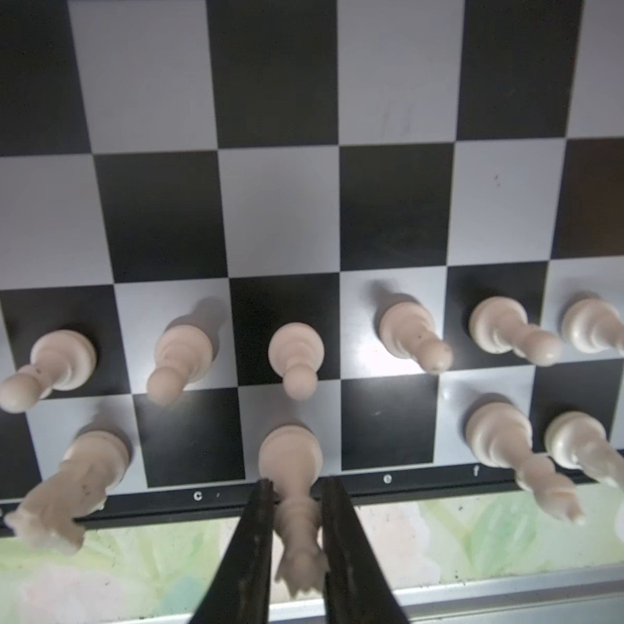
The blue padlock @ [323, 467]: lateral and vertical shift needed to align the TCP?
I can't spot any blue padlock.
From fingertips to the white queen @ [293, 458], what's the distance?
1.1 cm.
